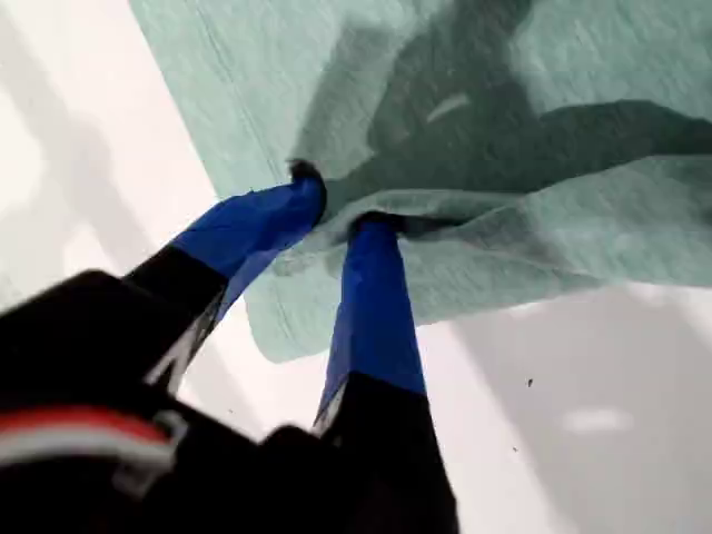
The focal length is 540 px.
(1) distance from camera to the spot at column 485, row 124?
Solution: approximately 15.5cm
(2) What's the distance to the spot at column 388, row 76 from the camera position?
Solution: approximately 16.3cm
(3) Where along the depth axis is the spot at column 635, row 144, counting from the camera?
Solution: approximately 13.9cm
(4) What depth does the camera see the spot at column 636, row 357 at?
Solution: approximately 16.9cm
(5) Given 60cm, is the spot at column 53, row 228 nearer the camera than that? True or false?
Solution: true
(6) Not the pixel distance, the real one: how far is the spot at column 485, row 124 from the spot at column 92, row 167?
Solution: approximately 18.8cm
